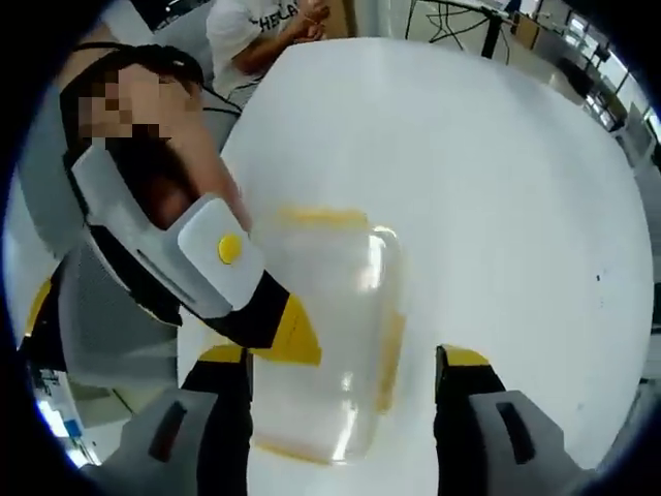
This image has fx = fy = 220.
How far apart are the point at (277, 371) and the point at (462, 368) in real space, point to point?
My estimate is 17.2 cm.
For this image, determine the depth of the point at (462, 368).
Roughly 7.6 cm from the viewpoint.
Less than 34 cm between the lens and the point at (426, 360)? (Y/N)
Y
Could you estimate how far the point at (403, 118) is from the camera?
The camera is 23.4 cm from the point at (403, 118).
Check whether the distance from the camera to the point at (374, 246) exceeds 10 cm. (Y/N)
Y
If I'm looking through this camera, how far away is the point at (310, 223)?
That's 21.6 cm.
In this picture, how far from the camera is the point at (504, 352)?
15.7 cm.
